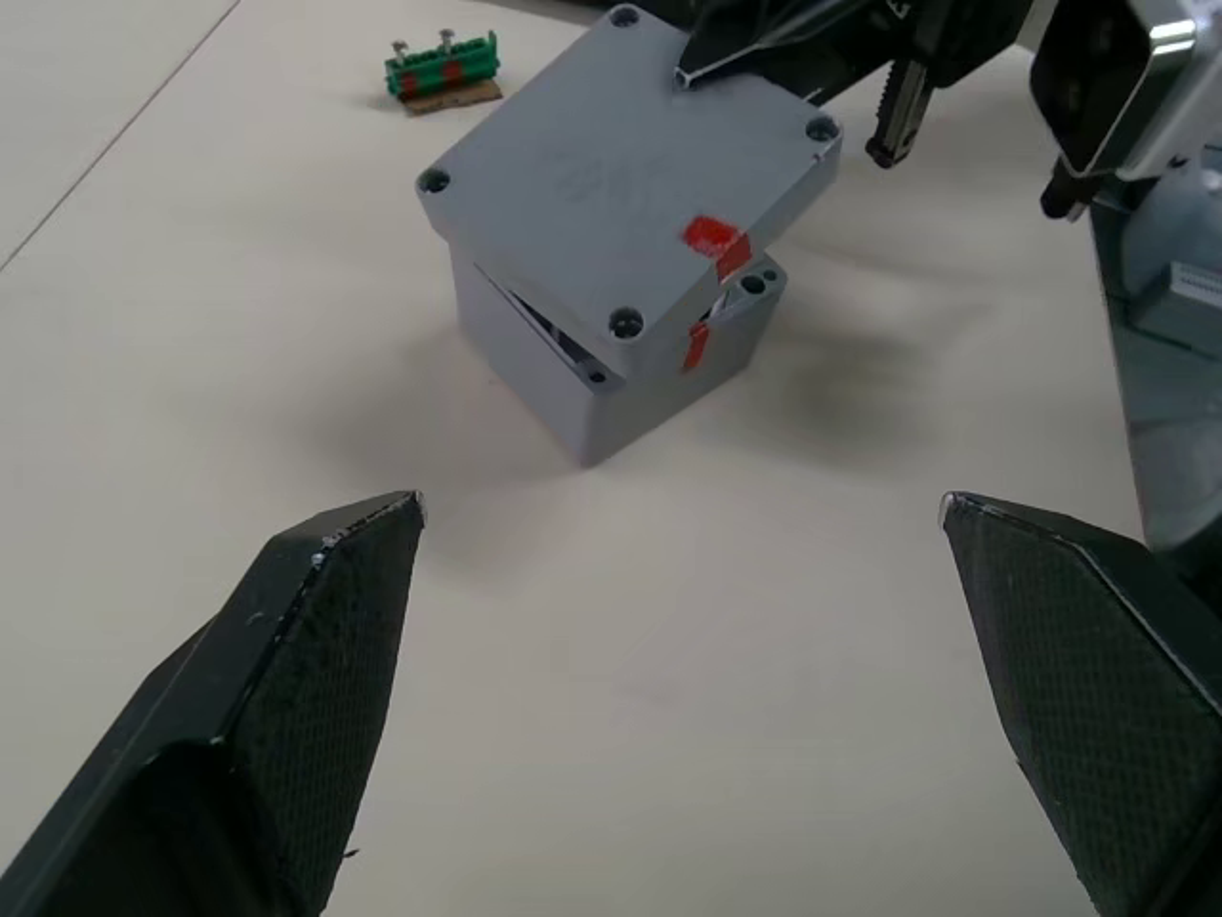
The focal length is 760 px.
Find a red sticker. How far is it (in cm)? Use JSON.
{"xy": [711, 237], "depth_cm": 17.2}
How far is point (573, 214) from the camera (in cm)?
17.6
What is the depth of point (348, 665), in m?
0.074
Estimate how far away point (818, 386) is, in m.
0.259
